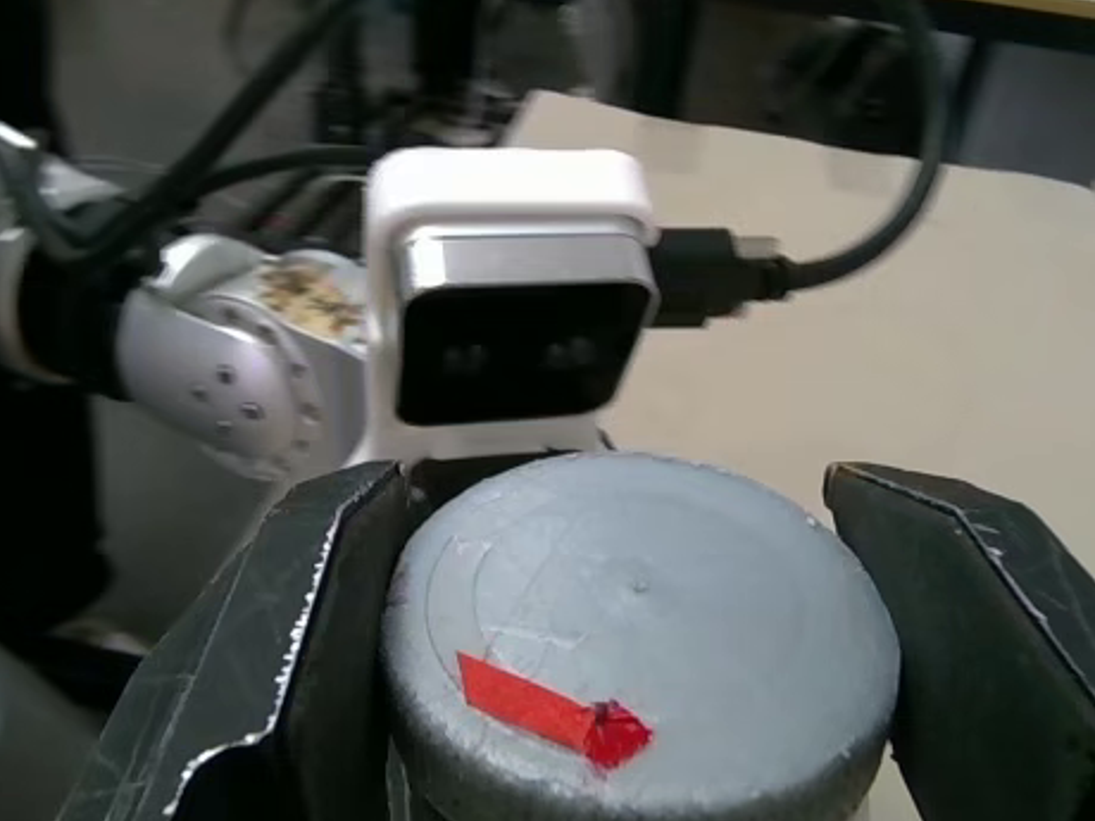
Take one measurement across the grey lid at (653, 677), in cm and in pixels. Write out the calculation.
True size ~ 4.3 cm
Endpoints: (389, 597), (883, 747)
Size in pixels = sqrt((883 - 389)**2 + (747 - 597)**2) = 516 px
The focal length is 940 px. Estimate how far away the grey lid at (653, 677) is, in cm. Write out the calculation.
Depth = focal length * true size / size in pixels = 940 * 4.3 / 516 = 7.8 cm
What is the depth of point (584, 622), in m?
0.080
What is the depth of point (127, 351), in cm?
26.1
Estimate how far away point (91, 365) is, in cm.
26.8
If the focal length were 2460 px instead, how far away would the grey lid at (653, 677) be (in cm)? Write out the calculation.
Depth = focal length * true size / size in pixels = 2460 * 4.3 / 516 = 20.5 cm
